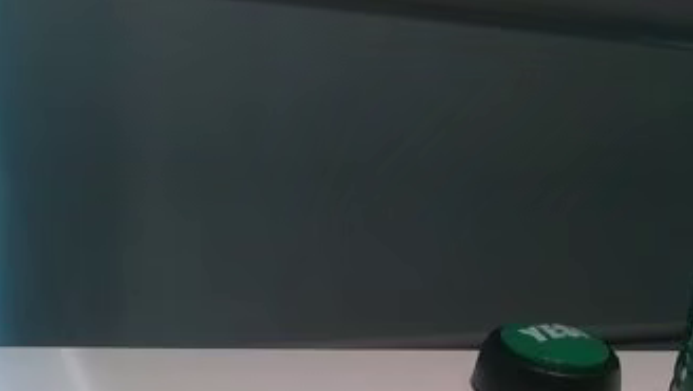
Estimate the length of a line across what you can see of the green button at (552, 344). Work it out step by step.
Real size ~ 6.3 cm
Edge pixels: (500, 336), (609, 354)
Size in pixels = sqrt((609 - 500)**2 + (354 - 336)**2) = 110 px
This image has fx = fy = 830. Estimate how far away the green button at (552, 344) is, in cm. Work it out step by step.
Depth = focal length * real size / size in pixels = 830 * 6.3 / 110 = 47.5 cm
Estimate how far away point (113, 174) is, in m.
0.93
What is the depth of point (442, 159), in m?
1.07
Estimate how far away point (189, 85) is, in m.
0.92
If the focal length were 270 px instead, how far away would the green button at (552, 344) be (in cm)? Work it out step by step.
Depth = focal length * real size / size in pixels = 270 * 6.3 / 110 = 15.5 cm
